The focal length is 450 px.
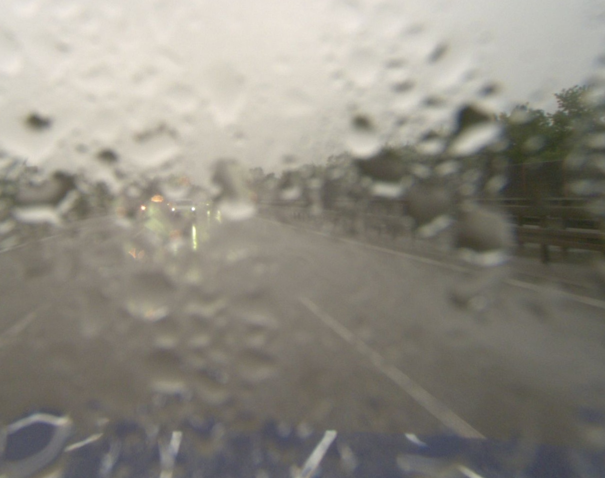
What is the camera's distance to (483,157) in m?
49.4

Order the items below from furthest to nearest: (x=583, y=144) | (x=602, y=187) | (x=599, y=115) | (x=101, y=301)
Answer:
(x=599, y=115), (x=583, y=144), (x=602, y=187), (x=101, y=301)

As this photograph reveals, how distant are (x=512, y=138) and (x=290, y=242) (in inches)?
1569

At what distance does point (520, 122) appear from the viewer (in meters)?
46.9

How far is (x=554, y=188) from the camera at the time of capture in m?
40.5

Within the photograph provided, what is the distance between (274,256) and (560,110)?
42.1 meters

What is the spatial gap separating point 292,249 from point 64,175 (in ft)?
23.9

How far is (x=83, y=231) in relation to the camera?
22.2 m

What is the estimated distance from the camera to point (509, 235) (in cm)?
1109

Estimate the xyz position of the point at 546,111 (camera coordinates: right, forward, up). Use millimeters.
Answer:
(19751, 45899, 11254)

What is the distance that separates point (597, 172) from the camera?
3687cm

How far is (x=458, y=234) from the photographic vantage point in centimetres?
1296

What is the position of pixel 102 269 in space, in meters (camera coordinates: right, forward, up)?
(-4.77, 9.96, -0.76)

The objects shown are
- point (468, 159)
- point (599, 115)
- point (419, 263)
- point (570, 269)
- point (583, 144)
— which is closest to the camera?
point (570, 269)

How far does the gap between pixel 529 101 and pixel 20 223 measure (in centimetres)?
4975

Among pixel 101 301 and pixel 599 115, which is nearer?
pixel 101 301

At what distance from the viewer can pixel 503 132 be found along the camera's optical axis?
48.2 meters

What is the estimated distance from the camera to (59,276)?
29.0ft

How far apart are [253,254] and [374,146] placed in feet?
247

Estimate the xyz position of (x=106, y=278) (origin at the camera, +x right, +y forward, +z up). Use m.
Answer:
(-4.15, 8.87, -0.87)

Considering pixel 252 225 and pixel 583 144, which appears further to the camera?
pixel 583 144

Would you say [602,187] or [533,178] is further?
[533,178]

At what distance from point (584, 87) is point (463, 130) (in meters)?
12.0
